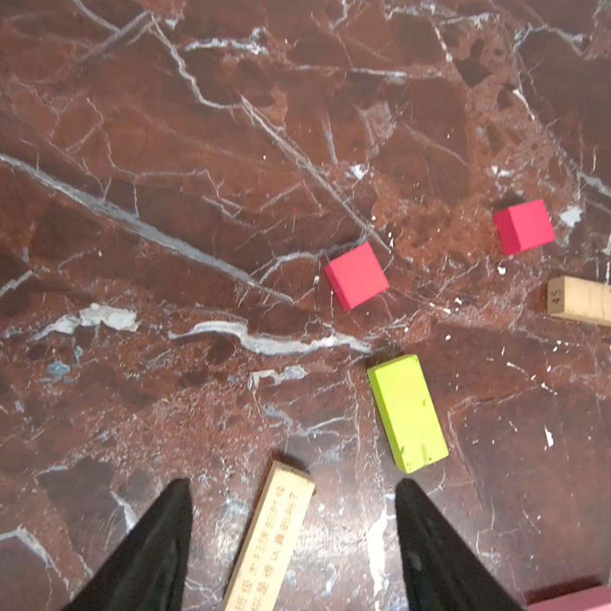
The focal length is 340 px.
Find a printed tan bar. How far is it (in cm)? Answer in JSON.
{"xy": [270, 541], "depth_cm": 18.9}
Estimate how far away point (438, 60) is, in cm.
26.5
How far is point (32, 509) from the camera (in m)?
0.183
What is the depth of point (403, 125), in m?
0.252
